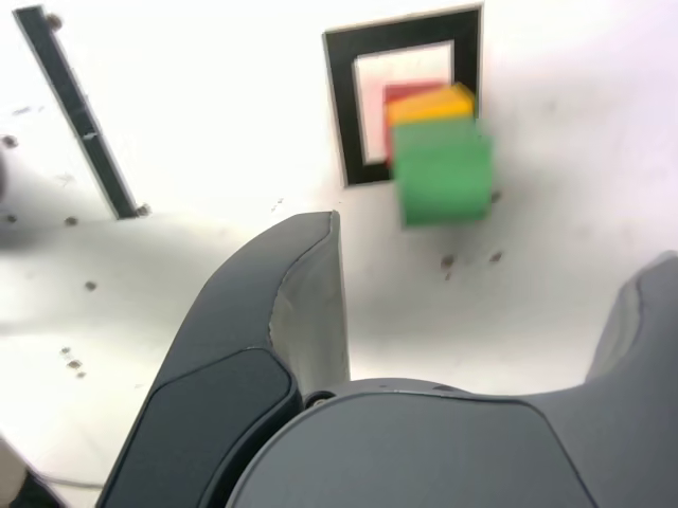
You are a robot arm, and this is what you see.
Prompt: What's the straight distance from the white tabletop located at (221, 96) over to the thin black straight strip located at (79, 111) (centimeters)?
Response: approximately 10.4 centimeters

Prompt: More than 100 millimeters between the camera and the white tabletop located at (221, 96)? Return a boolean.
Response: true

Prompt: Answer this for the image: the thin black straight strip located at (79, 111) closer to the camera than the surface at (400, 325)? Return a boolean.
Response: true

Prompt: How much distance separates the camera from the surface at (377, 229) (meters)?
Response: approximately 0.331 meters

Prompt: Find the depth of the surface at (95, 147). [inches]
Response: approximately 12.0 inches

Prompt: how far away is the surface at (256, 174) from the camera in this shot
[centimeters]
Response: approximately 31.0 centimeters

